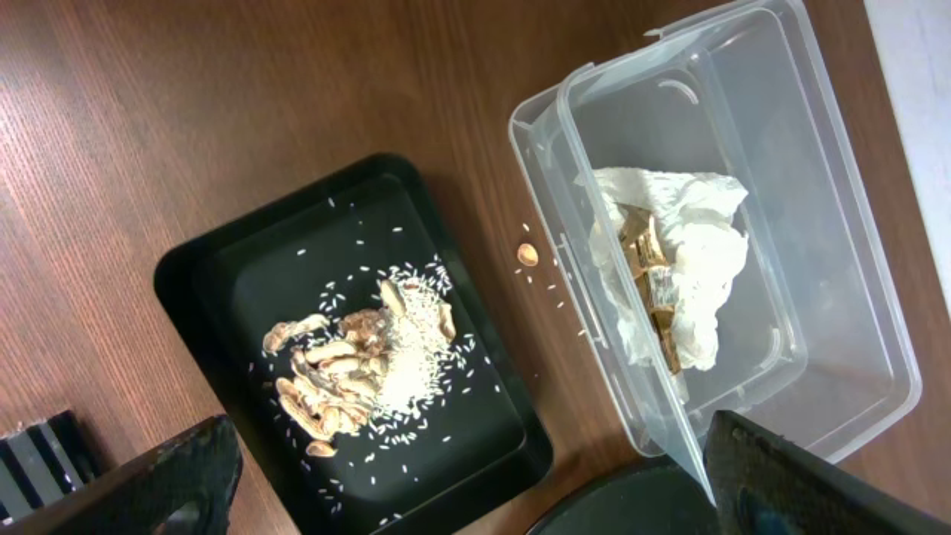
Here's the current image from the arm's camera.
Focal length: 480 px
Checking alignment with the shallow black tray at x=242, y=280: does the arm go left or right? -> left
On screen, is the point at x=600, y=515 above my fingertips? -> no
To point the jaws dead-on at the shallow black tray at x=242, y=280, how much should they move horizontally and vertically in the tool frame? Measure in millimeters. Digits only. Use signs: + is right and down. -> -172, 90
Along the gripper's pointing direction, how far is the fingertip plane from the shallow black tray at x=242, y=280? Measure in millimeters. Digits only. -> 241
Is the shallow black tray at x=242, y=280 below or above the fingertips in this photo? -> above
